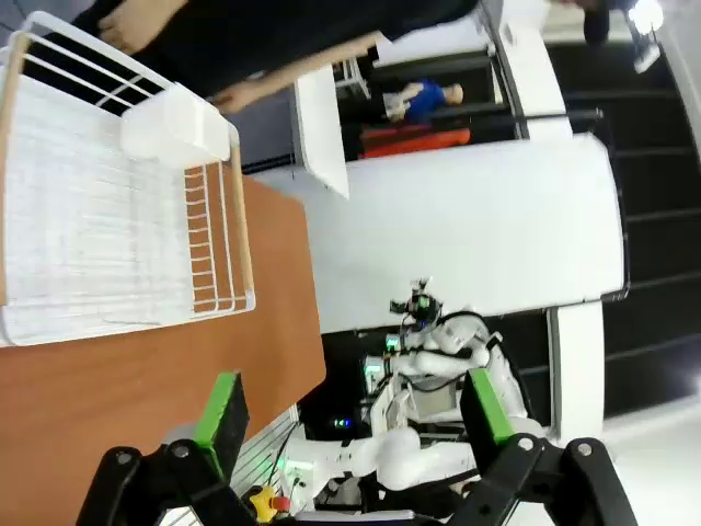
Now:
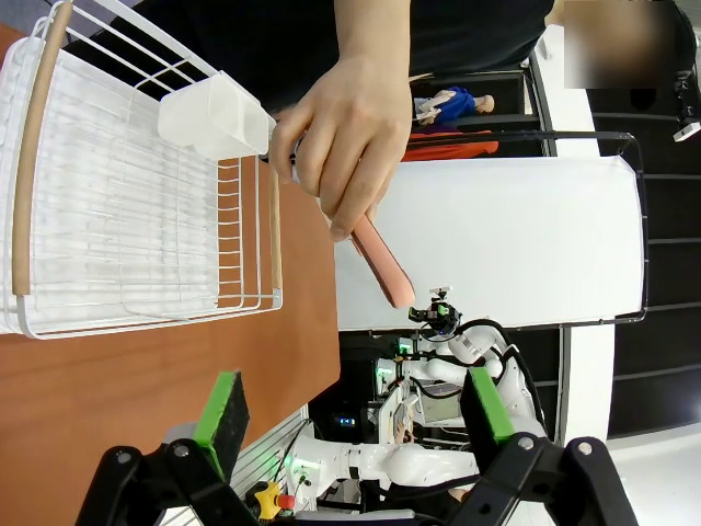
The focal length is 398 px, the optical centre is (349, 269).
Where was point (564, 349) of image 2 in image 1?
[552, 332]
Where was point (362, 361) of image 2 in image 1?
[349, 360]
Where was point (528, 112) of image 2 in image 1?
[498, 99]
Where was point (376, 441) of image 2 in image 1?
[370, 440]
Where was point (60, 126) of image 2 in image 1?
[28, 148]
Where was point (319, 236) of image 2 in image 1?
[292, 237]
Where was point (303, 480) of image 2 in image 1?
[298, 482]
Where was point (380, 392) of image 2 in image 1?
[371, 391]
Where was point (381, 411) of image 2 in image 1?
[373, 410]
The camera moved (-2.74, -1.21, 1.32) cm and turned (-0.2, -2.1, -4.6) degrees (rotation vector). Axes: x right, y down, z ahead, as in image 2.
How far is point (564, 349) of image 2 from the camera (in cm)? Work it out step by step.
Same point in image 1: (552, 332)
Lens distortion: too large to triangulate
Depth ≈ 343.7 cm
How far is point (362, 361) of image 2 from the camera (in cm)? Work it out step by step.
Same point in image 1: (349, 360)
Lens distortion: small
Corrected for the turn = (349, 360) rotated by (0.2, 2.1, 4.6) degrees = (356, 359)
Shift in x = 356 - 362 = -6 px, too small to triangulate
Depth ≈ 208.2 cm
